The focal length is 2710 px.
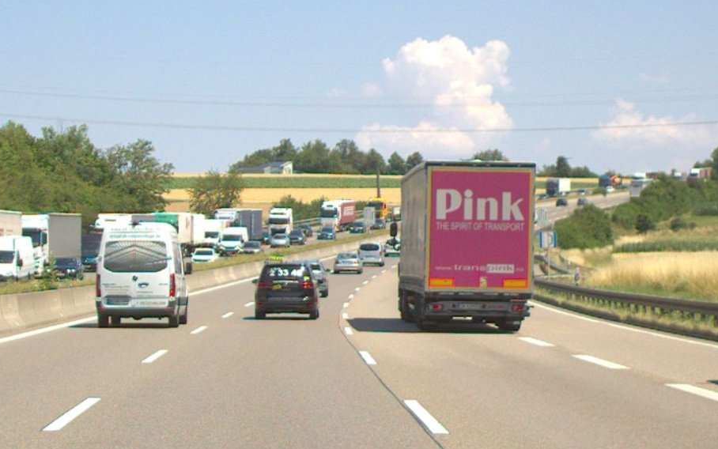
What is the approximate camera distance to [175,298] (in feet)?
209

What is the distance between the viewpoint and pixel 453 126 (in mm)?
62197

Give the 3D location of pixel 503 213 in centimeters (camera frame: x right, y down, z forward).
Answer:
(329, -25, 6216)

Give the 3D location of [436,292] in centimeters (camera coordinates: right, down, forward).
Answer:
(207, 181, 7259)

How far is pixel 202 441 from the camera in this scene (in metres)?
22.9

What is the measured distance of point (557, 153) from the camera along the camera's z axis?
62.2 m

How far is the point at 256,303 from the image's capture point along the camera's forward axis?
7486cm

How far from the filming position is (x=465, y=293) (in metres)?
62.8

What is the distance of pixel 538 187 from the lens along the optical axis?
62155 millimetres

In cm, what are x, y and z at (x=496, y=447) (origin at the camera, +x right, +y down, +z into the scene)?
(114, 185, 2254)

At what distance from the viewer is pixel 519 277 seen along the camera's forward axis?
204 ft

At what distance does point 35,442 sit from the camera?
73.7 ft
